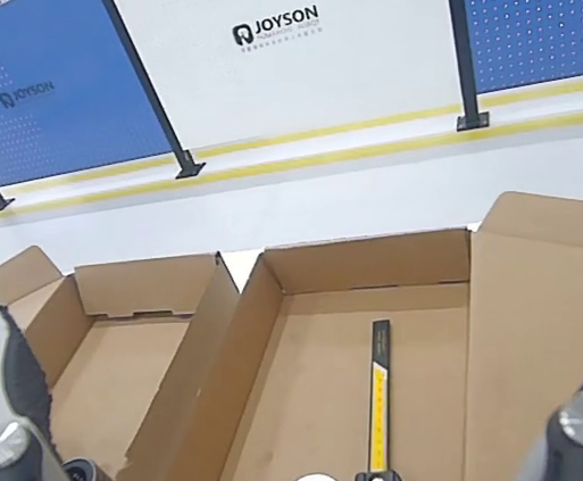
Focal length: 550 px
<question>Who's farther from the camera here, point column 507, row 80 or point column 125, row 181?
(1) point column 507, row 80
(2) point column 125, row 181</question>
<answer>(2)</answer>
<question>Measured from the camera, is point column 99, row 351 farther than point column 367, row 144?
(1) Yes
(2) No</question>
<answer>(2)</answer>
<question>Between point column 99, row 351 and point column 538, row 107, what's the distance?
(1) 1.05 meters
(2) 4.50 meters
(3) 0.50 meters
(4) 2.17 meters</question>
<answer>(4)</answer>
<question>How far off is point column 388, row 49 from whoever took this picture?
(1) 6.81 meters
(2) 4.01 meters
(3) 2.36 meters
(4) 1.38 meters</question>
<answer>(3)</answer>
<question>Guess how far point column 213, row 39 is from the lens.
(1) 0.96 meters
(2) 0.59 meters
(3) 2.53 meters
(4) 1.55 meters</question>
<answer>(3)</answer>
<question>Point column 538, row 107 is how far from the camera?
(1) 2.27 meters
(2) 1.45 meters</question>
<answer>(1)</answer>
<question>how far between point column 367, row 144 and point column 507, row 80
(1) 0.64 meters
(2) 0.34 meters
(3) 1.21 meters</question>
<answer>(1)</answer>
